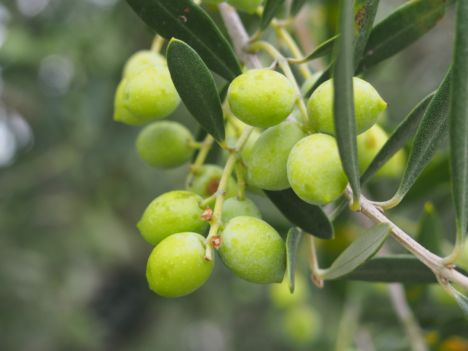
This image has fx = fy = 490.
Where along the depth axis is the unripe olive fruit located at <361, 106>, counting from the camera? 141 millimetres
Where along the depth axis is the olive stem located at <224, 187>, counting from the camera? 153 millimetres
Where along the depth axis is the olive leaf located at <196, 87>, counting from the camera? 153 millimetres
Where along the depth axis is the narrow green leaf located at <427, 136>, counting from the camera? 156 millimetres
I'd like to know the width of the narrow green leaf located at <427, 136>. 9 millimetres
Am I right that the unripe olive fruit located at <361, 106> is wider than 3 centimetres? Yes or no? no
